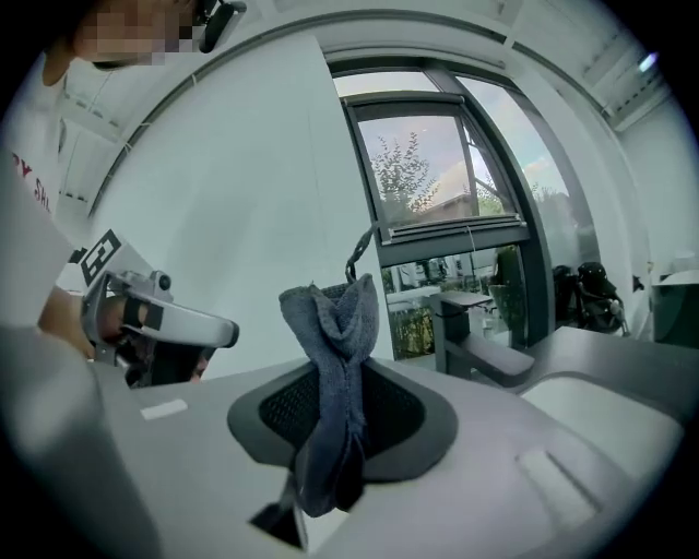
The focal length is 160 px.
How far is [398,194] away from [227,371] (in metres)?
0.83

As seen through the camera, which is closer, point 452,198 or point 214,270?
point 214,270

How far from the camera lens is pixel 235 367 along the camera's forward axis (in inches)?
12.48

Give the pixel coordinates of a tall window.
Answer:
[437, 186]

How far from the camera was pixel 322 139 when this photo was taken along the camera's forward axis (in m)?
0.33

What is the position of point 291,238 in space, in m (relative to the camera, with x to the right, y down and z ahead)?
(-0.109, -0.075, 0.322)

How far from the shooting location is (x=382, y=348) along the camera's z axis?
11.42 inches

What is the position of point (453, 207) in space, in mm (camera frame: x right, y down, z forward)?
(469, -291, 606)

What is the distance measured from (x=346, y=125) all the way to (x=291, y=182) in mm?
210

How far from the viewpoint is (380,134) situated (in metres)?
0.67

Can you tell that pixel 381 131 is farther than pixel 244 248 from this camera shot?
Yes

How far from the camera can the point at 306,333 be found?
0.09m

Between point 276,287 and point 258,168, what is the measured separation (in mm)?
311

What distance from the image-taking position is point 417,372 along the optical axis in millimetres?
74

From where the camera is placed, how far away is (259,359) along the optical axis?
0.31 metres

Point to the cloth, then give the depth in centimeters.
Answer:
(328,328), 8.8 centimeters

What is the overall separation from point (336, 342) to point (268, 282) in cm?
28.2

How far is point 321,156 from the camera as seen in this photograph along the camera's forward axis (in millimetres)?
329

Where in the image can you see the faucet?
(480, 355)
